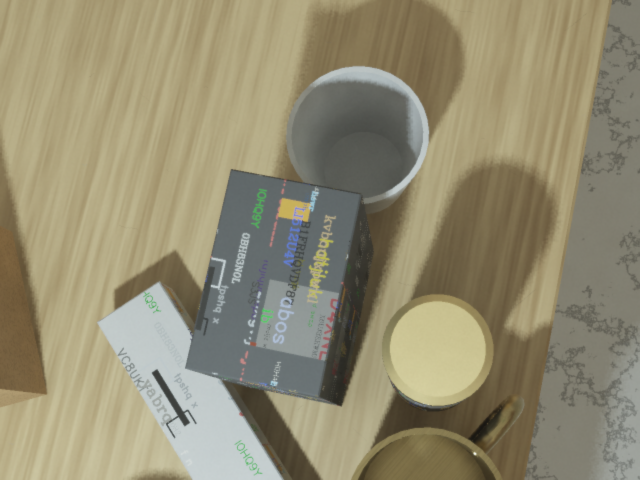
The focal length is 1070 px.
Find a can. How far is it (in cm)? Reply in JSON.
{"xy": [437, 352], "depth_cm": 50.7}
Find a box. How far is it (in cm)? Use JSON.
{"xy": [284, 288], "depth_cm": 49.2}
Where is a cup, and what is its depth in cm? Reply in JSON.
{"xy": [358, 134], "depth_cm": 66.4}
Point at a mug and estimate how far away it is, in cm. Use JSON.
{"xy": [441, 451], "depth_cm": 62.6}
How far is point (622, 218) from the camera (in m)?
1.266
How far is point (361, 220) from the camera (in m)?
0.524
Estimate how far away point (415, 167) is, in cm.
57.7
